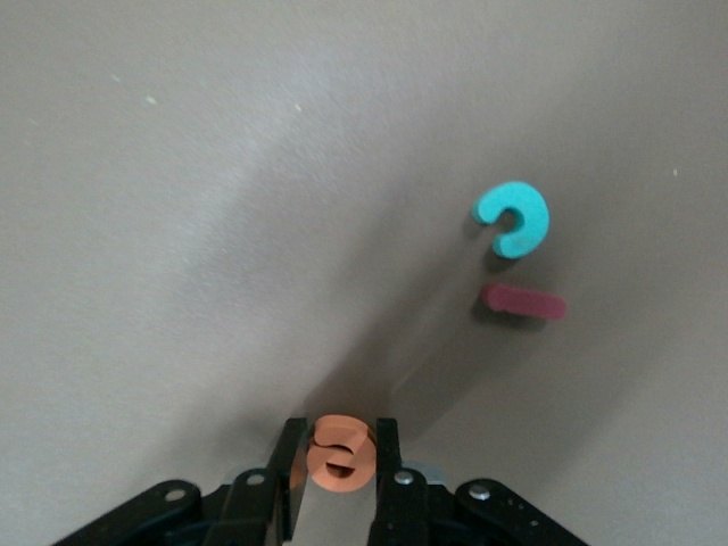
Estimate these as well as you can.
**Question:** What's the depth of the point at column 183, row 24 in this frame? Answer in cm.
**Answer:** Maybe 14.1 centimeters.

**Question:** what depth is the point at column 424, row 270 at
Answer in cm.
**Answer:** The depth is 15.6 centimeters.

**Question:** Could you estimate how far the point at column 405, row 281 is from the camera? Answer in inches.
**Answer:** 6.1 inches.

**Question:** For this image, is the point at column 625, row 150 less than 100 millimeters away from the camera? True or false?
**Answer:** false

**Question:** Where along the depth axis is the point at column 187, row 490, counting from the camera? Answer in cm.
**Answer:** The depth is 11.0 centimeters.

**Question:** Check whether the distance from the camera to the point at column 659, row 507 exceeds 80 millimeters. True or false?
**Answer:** true

